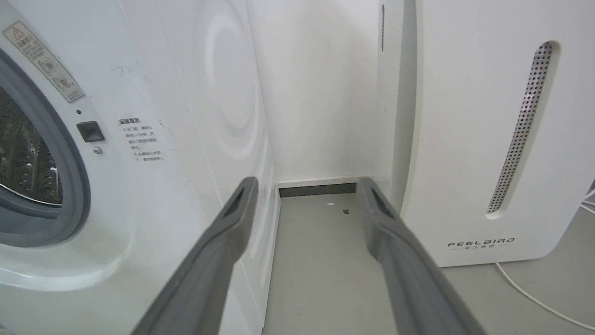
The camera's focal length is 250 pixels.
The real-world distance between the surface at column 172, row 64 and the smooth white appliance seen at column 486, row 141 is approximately 46.1 centimetres.
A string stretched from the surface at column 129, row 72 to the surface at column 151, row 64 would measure 2.0 centimetres.
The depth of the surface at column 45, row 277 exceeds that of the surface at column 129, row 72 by 18.9 centimetres.
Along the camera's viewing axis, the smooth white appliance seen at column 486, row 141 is 39.4 centimetres out.
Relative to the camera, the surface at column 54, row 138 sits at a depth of 27.2 centimetres.
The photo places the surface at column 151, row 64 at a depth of 22.3 centimetres.
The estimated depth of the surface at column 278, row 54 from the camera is 68.2 centimetres.
